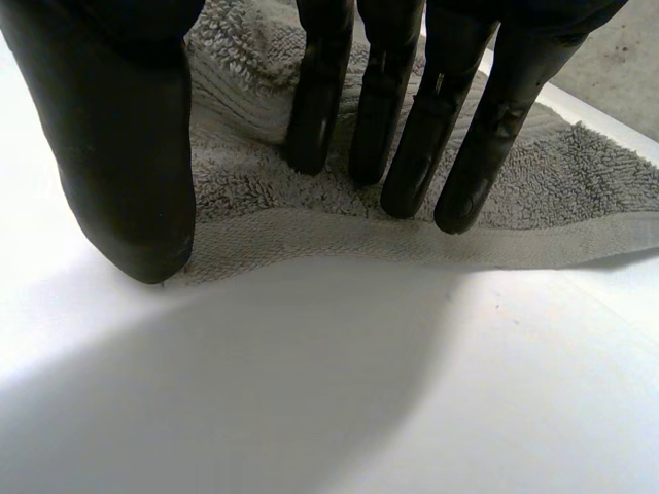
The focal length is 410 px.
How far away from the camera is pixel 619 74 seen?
0.562m
